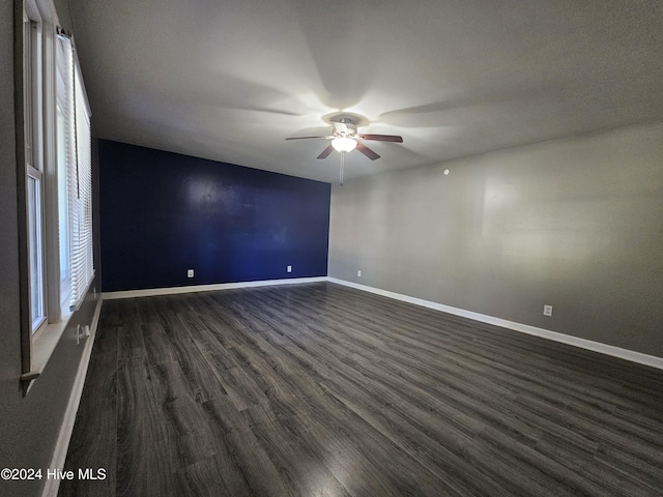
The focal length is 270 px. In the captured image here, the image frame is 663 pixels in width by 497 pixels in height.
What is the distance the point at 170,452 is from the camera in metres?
1.43

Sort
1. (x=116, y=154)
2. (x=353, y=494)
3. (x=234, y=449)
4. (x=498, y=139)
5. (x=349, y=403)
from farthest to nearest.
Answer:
(x=116, y=154) > (x=498, y=139) > (x=349, y=403) > (x=234, y=449) > (x=353, y=494)

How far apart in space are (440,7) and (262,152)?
3273 millimetres

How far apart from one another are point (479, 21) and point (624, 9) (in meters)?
0.71

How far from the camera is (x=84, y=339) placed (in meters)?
2.26

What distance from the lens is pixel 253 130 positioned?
336 cm

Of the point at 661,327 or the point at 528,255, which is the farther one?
the point at 528,255

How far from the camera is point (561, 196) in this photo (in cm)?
326

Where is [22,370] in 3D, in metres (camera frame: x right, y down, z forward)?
(-0.96, 0.38, 0.85)

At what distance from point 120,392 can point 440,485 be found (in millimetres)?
2097

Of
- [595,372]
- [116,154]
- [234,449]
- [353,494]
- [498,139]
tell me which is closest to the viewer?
[353,494]

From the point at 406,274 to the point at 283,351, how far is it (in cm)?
296

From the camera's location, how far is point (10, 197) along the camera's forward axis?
79 centimetres

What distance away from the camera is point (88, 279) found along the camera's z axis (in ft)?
7.82

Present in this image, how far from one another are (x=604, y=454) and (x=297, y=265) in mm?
5304

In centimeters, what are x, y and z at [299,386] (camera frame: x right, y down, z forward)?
(-24, 106, 209)

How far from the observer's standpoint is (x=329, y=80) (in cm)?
220

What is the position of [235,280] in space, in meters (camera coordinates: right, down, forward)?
(-1.89, 0.62, 5.41)

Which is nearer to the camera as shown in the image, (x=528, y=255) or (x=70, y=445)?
(x=70, y=445)

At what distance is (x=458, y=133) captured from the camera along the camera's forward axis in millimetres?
3174

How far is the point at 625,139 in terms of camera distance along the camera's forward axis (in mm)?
2840

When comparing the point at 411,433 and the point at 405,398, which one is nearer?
the point at 411,433

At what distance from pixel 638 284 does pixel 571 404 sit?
5.68 feet
